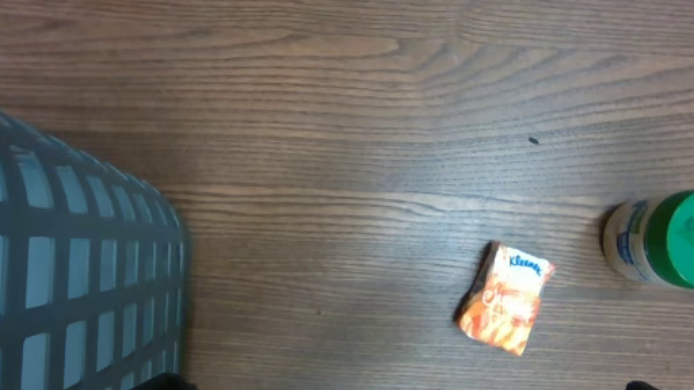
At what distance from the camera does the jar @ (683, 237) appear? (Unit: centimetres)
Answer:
27.6 cm
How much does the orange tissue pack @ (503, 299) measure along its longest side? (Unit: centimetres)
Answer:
7.2 cm
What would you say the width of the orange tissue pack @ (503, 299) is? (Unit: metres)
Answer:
0.051 m
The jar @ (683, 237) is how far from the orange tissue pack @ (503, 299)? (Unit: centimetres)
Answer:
12.3 cm
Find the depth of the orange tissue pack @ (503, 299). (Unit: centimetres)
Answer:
32.5 cm
